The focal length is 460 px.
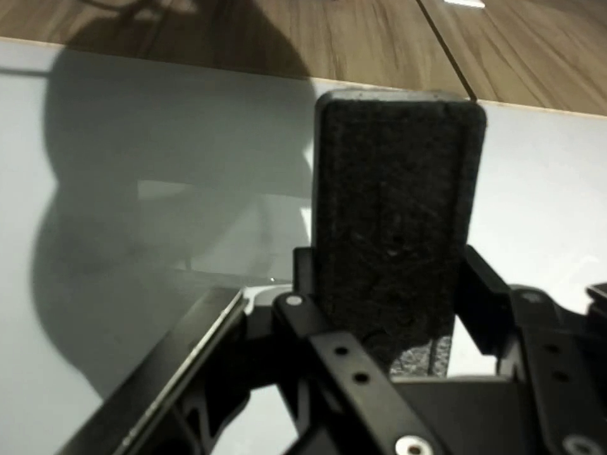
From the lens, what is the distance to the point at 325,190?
14.8 centimetres

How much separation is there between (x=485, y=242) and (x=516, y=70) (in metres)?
0.39

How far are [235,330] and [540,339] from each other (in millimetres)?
68

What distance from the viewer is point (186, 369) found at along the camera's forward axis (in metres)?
0.10

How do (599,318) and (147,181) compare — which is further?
(147,181)

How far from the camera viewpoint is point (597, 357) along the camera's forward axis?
0.11 metres

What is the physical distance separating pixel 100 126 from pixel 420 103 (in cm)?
40.5

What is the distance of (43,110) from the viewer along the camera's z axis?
468mm

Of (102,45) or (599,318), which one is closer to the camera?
(599,318)

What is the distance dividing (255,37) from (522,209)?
41.3cm

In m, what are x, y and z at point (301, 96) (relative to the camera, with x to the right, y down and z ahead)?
(-0.003, -0.156, 0.550)

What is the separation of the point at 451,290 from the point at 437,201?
3.2 centimetres

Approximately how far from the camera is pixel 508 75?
0.66m

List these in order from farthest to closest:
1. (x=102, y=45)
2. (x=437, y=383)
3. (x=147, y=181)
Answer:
1. (x=102, y=45)
2. (x=147, y=181)
3. (x=437, y=383)

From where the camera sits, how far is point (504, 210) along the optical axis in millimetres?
458

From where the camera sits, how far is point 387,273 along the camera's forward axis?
15.6 centimetres

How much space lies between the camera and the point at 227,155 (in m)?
0.46

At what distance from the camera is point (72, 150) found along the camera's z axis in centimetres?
43.3

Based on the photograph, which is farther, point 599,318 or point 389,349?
point 389,349

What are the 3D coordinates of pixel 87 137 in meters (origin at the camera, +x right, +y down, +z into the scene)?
(-0.208, -0.087, 0.449)

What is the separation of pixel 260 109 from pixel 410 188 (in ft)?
1.31

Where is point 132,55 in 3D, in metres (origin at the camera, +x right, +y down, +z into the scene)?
(-0.206, -0.207, 0.561)

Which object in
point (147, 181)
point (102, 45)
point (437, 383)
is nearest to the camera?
point (437, 383)
